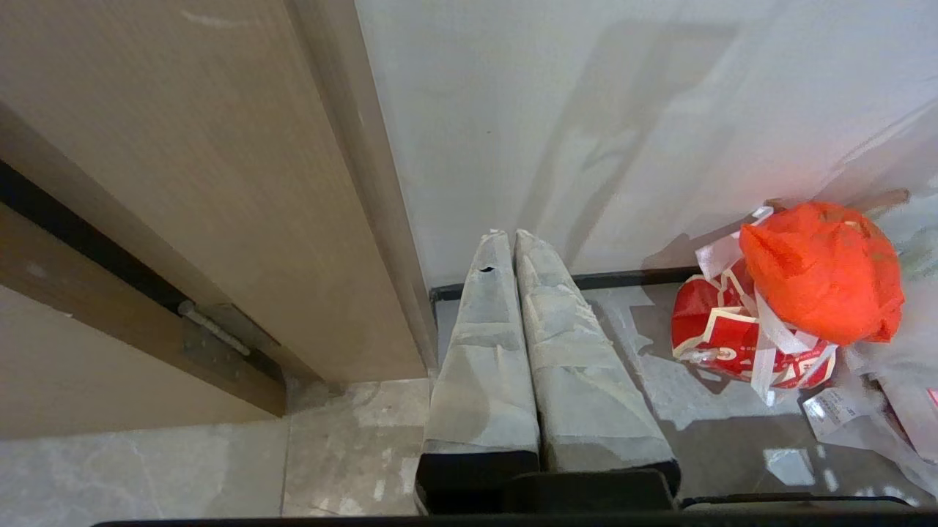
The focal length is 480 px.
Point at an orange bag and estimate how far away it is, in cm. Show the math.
Location: (822, 262)
Edges: (800, 205), (852, 342)
Size in pixels = sqrt((852 - 800)**2 + (342 - 205)**2) = 147 px
True size ~ 19.4 cm
Distance from the camera = focal length * true size / size in pixels = 480 * 19.4 / 147 = 63.3 cm
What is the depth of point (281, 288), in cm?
48.9
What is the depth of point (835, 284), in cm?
58.8
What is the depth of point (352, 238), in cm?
41.6
